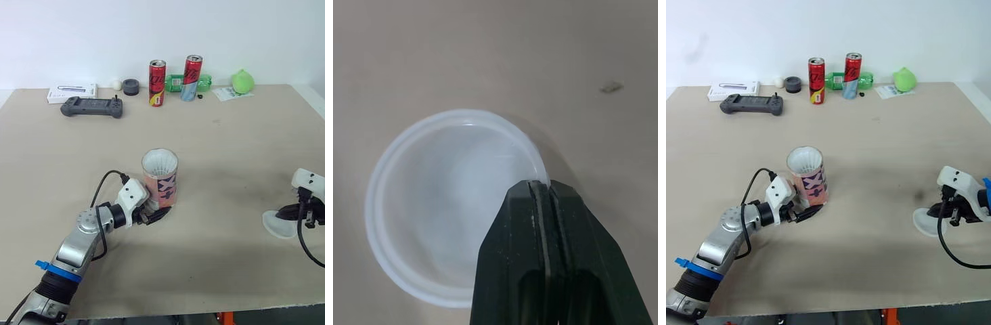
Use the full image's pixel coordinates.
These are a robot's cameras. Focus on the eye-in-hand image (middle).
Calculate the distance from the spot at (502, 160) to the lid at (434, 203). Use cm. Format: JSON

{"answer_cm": 3.4}

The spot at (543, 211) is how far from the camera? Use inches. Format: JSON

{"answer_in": 2.8}

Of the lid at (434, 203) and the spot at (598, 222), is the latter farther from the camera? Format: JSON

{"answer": false}

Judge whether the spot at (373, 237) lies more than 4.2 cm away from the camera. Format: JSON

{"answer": true}

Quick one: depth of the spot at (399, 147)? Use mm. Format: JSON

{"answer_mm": 107}

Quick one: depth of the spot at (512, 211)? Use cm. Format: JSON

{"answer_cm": 7.0}

